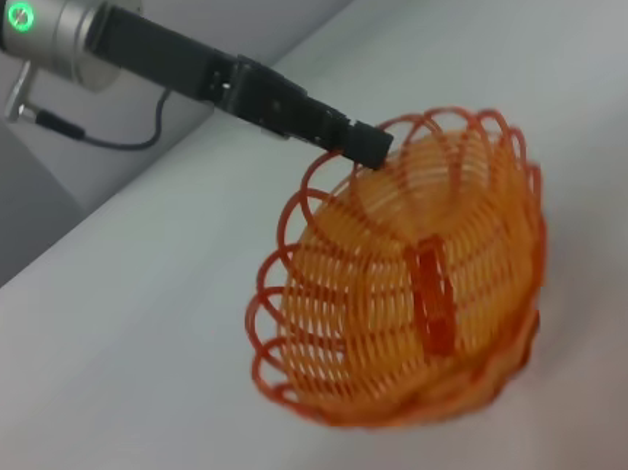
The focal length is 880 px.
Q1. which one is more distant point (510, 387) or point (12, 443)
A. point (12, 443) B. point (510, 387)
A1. A.

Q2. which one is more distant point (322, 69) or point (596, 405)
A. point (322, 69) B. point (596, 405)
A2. A.

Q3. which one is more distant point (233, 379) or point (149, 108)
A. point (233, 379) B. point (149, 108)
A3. B.

